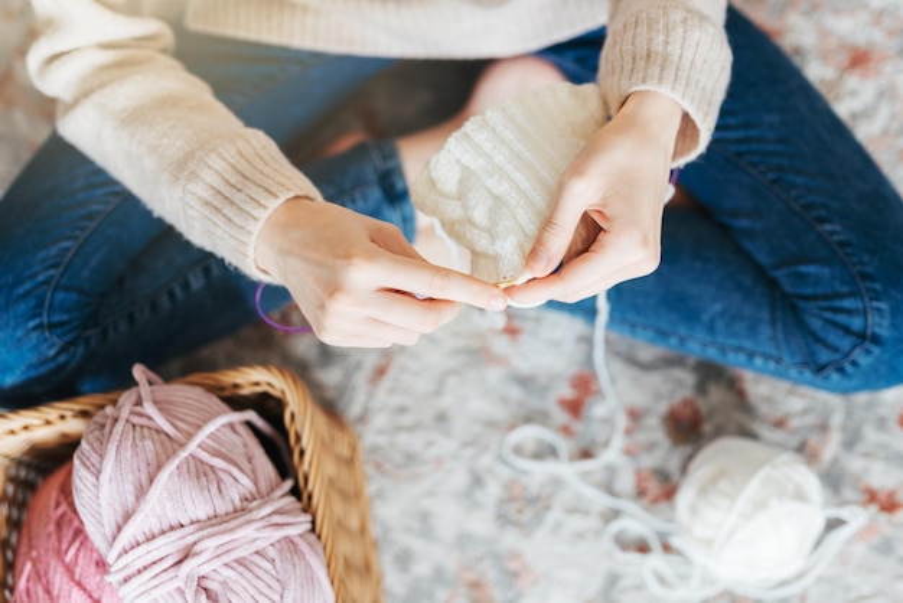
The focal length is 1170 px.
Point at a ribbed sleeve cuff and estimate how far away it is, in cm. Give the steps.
Pixel: (240, 196)
Opposite edges: (211, 250), (270, 140)
Size in the image = sqrt((270 - 211)**2 + (250 - 140)**2) = 125 px
True size ~ 8.7 cm
Depth = focal length * true size / size in the image = 1170 * 8.7 / 125 = 81.4 cm
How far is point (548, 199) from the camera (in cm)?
78.3
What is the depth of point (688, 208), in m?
1.068
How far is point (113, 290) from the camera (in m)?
0.974
